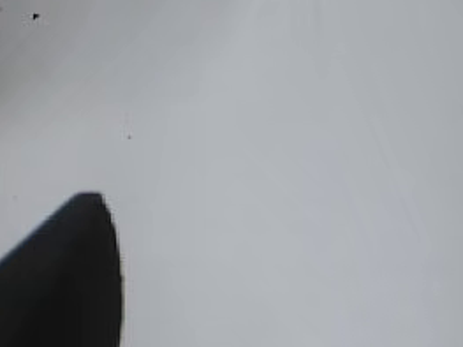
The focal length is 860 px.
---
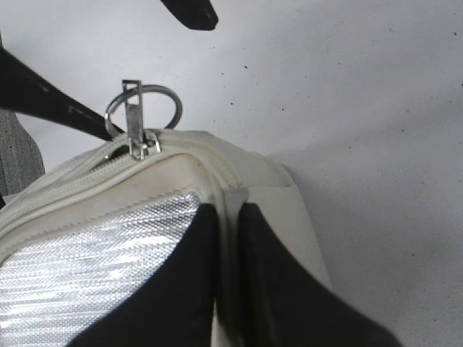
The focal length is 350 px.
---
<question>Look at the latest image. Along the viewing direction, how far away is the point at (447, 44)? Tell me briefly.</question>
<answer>Close to 20.4 centimeters.</answer>
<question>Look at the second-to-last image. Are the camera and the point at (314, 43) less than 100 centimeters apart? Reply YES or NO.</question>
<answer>YES</answer>
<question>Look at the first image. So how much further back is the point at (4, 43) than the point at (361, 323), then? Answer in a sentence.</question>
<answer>The point at (4, 43) is farther by 8.8 centimeters.</answer>
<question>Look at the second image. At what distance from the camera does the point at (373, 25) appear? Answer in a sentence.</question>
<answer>It's about 21.9 centimeters away.</answer>
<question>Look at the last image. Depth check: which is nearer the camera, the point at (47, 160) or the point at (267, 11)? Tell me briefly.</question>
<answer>The point at (267, 11).</answer>
